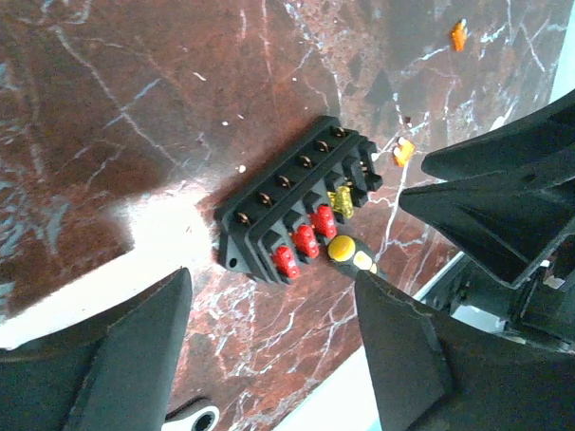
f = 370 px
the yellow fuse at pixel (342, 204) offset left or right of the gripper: 4 centimeters to the right
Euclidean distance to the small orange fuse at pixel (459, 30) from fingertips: 27 centimeters
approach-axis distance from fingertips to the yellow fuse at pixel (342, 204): 6 centimeters
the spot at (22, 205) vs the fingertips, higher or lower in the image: higher
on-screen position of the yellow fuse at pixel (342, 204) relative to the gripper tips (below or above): above
